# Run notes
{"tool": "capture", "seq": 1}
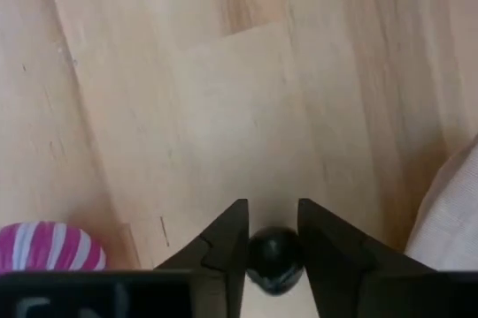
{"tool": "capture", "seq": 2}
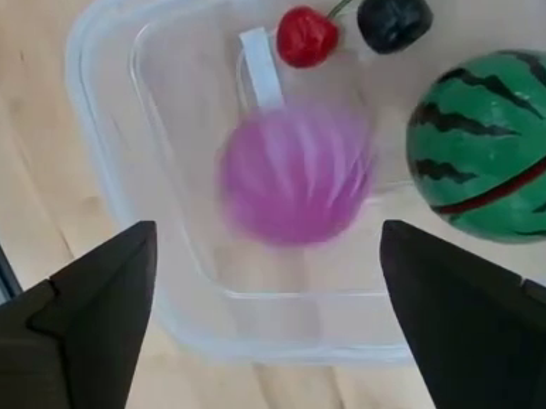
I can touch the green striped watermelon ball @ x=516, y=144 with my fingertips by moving 0.067 m right, 0.016 m up and 0.023 m forward.
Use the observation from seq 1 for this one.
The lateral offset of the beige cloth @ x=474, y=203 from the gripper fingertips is 0.060 m right.
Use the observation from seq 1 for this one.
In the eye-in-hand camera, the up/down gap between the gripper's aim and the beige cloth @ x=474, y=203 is 0.011 m up.
